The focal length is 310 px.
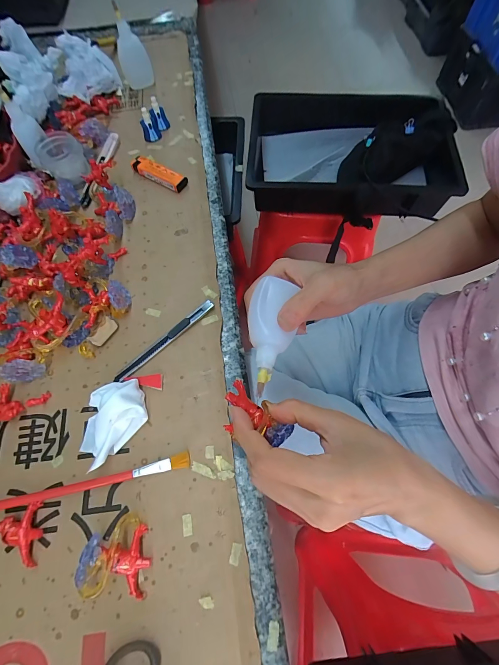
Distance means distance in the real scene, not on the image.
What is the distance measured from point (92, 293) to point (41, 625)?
29.2 centimetres

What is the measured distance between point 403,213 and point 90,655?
814 millimetres

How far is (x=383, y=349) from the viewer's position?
16.25 inches

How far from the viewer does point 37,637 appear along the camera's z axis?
237 millimetres

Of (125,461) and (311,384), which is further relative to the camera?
(311,384)

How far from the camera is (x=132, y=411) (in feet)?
0.909

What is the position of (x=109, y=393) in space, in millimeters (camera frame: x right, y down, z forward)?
(-127, 56, 278)

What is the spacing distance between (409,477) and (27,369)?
1.140ft

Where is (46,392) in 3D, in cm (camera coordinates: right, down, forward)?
(-20.7, 6.1, 31.1)

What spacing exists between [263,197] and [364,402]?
0.487 meters

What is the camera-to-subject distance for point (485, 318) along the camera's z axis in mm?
269

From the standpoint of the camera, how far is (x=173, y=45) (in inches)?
22.25

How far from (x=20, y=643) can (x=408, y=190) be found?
0.838 m

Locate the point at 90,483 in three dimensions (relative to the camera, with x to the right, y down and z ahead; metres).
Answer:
(-0.140, 0.133, 0.269)

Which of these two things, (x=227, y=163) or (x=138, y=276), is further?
(x=227, y=163)

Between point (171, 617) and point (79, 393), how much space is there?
208 millimetres

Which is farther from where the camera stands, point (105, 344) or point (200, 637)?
point (105, 344)

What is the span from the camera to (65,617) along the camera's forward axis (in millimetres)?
241

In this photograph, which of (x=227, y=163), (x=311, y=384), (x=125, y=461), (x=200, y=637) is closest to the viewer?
(x=200, y=637)

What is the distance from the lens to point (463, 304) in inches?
13.92

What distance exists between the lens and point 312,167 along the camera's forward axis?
74.7cm

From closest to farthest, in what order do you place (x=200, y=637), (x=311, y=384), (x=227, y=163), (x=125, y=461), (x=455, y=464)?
1. (x=200, y=637)
2. (x=125, y=461)
3. (x=455, y=464)
4. (x=311, y=384)
5. (x=227, y=163)

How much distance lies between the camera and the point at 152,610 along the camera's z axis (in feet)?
0.785
